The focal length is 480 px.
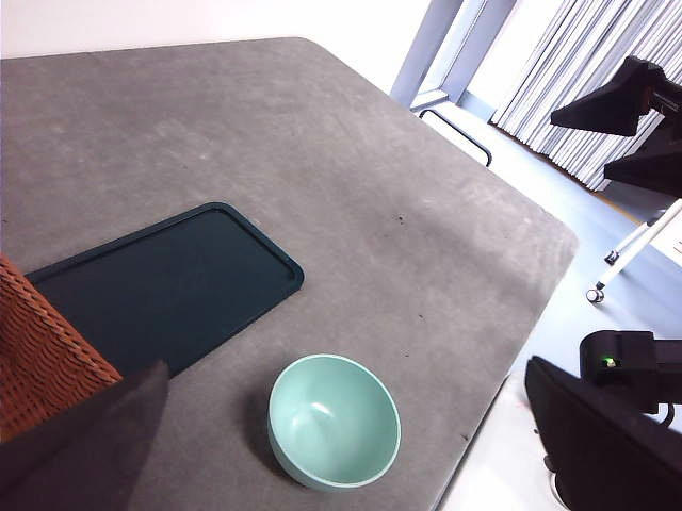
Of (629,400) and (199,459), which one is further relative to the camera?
(629,400)

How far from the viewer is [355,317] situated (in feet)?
1.919

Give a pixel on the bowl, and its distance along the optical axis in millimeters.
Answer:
(333, 423), 468 millimeters

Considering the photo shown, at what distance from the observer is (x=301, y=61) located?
1.048m

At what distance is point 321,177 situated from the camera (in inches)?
30.22

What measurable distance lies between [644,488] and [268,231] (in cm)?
57.6

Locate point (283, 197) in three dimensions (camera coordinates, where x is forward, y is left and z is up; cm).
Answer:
(69.5, 9.4, 8.5)

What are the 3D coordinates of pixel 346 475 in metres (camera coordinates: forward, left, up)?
(0.432, 0.002, -0.195)

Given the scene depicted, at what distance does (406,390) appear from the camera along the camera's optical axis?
538mm

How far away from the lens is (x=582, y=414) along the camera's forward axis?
0.316 ft

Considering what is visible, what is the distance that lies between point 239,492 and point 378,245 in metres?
0.392

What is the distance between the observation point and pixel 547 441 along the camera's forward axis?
0.367ft

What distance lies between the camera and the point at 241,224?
2.010 feet

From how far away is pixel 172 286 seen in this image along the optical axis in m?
0.509

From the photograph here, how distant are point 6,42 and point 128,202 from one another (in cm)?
32.4

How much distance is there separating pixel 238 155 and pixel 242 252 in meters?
0.205

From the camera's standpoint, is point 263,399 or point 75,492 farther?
point 263,399
